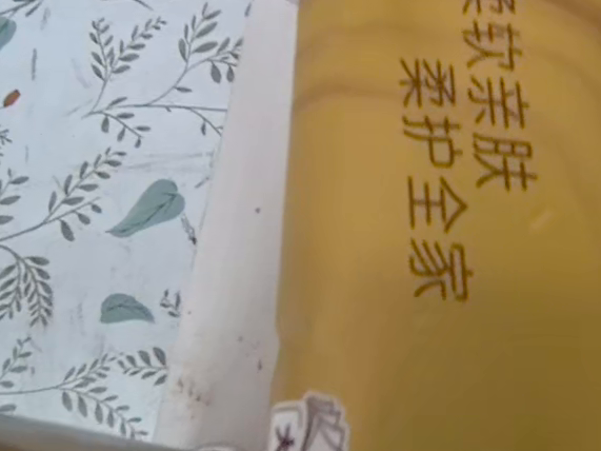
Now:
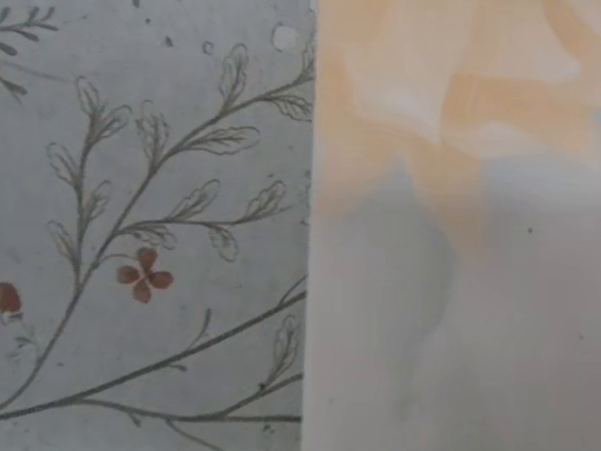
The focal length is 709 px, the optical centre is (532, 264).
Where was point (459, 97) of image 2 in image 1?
out of view
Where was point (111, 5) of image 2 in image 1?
out of view
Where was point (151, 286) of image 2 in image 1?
out of view
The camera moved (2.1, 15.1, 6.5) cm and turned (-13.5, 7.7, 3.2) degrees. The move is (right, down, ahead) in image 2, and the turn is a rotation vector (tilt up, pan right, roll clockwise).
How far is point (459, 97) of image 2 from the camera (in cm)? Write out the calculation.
In image 1: out of view, so can't triangulate
Depth by eye ≈ 11.7 cm
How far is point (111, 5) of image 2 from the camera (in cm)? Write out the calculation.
In image 1: out of view, so can't triangulate
Depth by eye ≈ 17.4 cm
